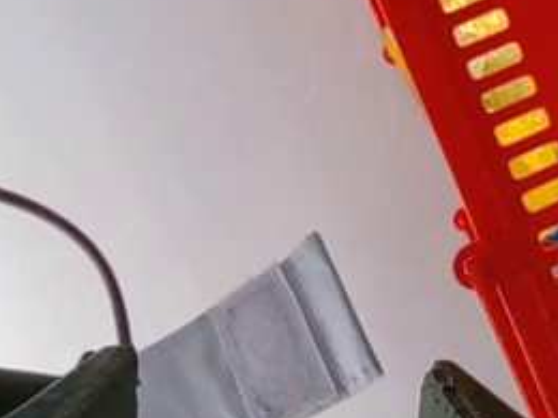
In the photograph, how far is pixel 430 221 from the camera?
0.699 m

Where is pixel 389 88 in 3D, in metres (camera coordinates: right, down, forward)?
(0.089, -0.096, 0.687)

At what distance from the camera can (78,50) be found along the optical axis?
0.721 metres

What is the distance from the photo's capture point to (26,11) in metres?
0.722

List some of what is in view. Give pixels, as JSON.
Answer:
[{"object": "lavender strip", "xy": [256, 367]}]

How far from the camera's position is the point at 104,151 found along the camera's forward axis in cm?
73.2

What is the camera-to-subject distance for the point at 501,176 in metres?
0.362

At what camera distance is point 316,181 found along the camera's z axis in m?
0.708

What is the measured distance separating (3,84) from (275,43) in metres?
0.240

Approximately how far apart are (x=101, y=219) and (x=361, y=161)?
23.3 cm

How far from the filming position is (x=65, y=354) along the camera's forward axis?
771mm

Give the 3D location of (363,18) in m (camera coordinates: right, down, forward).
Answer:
(0.068, -0.151, 0.681)

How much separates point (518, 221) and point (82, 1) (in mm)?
475

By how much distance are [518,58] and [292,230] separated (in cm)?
37.4

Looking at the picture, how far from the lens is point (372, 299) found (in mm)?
716
